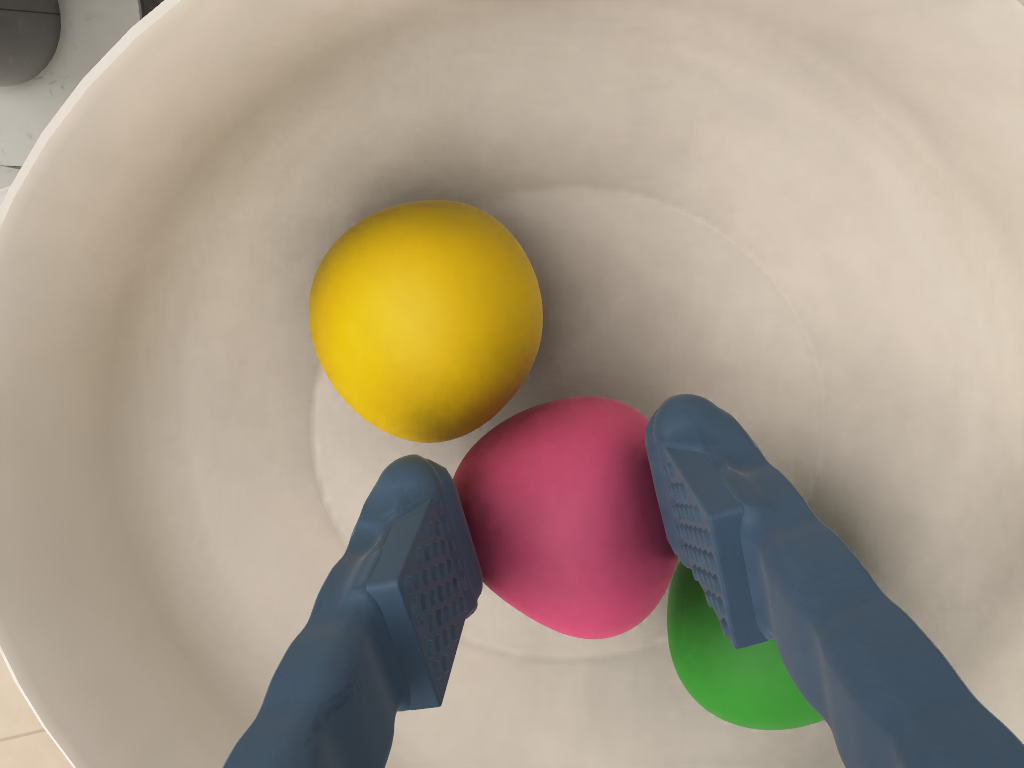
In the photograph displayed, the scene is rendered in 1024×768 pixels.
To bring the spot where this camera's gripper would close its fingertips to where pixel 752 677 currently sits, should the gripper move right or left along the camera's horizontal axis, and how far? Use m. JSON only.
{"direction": "right", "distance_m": 0.041}

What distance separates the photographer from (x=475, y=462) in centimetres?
18.1

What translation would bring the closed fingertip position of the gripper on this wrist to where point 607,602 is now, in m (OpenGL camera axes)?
(0.008, -0.018, 0.008)

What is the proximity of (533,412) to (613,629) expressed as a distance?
0.046 m

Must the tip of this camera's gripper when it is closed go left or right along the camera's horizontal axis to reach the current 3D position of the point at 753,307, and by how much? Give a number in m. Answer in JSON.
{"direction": "right", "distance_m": 0.047}

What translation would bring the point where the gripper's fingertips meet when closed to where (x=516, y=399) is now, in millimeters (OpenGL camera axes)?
(-8, 20, -43)

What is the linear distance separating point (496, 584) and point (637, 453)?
0.125 feet

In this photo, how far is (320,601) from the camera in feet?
0.464

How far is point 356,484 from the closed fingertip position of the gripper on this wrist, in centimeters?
7.1

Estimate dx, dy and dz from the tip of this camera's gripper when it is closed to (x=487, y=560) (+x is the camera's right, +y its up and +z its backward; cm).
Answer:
(-1.4, -1.1, 0.1)

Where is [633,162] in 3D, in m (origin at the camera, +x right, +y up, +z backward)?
(0.027, 0.048, -0.194)

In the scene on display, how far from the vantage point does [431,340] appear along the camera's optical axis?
0.531 ft

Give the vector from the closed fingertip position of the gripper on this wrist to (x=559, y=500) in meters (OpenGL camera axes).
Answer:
(-0.001, 0.002, 0.008)

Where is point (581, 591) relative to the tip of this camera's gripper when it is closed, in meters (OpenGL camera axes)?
(0.003, -0.015, 0.009)

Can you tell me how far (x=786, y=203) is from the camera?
0.194 m

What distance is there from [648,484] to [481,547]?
35mm

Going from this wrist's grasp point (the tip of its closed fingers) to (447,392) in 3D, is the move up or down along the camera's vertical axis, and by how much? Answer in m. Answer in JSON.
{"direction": "up", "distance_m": 0.022}

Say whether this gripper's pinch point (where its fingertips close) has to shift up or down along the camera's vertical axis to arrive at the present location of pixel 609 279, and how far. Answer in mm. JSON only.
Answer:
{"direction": "up", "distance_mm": 48}

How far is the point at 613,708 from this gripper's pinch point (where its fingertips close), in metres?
0.095

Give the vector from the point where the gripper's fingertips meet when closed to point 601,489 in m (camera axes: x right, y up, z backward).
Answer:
(0.007, 0.004, 0.009)
